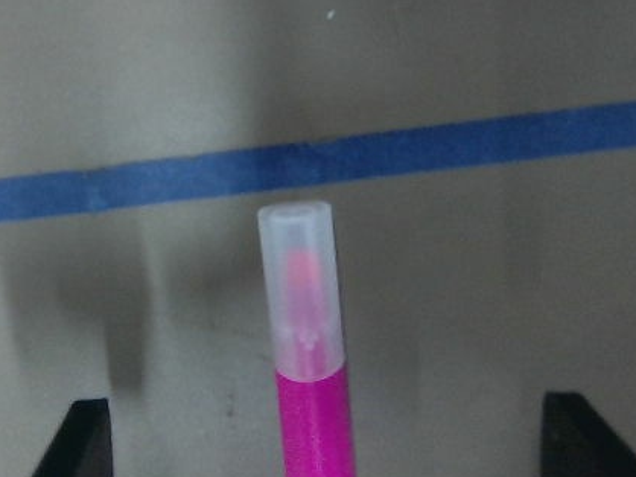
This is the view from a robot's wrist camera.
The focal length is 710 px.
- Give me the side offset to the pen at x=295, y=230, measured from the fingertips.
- Best guess: 6 mm to the left.
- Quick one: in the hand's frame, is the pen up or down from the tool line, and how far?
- Around 43 mm up, I think.
